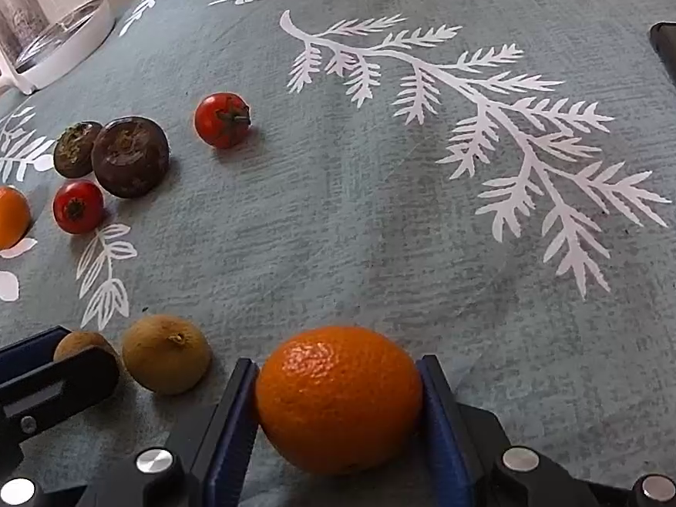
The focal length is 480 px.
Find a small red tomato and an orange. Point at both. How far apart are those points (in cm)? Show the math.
Small red tomato: pixel (221, 118), depth ≈ 21.3 cm
Orange: pixel (337, 396), depth ≈ 9.6 cm
Difference across the image ≈ 10.7 cm
Depth difference = 21.3 - 9.6 = 11.7 cm
Straight-line distance = √(difference across the image² + depth difference²) = √(10.7² + 11.7²) = 15.9 cm
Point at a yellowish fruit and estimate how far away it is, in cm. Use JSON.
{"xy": [166, 351], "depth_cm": 13.8}
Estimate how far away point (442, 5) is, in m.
0.254
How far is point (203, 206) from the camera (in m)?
0.204
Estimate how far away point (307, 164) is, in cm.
19.7
